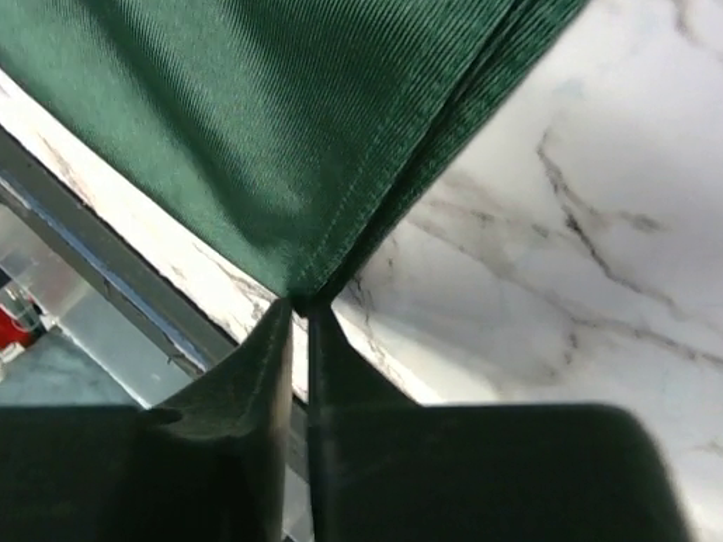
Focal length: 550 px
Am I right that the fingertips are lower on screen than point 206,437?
no

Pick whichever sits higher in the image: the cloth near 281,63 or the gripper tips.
the cloth near 281,63

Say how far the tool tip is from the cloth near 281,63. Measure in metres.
0.073

